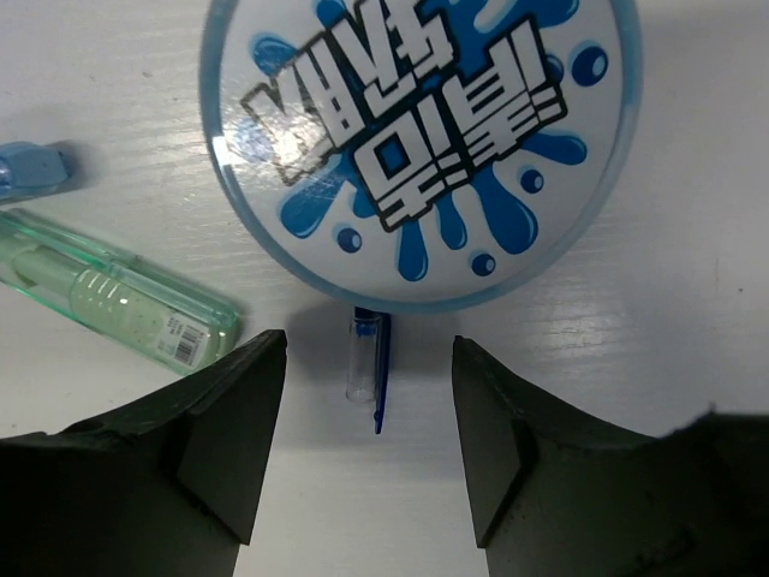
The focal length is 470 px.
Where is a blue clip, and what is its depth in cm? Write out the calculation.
Pixel: (363, 379)
Edges: (348, 368), (388, 372)
Apparent span = √((388 - 348)² + (372 - 368)²) = 40 px
Real span ≈ 1.3 cm
Distance from the camera = focal length × real span / apparent span = 470 × 1.3 / 40 = 15.3 cm
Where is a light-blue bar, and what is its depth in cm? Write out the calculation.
Pixel: (27, 168)
Edges: (34, 143), (34, 197)
Apparent span = 197 - 143 = 54 px
Real span ≈ 1.5 cm
Distance from the camera = focal length × real span / apparent span = 470 × 1.5 / 54 = 13.1 cm
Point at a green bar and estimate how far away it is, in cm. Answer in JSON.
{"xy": [121, 295], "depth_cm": 14.3}
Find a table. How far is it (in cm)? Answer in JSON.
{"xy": [673, 338], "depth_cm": 14.9}
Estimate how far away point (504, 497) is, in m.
0.082
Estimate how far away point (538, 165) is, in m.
0.070
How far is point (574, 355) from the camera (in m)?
0.153
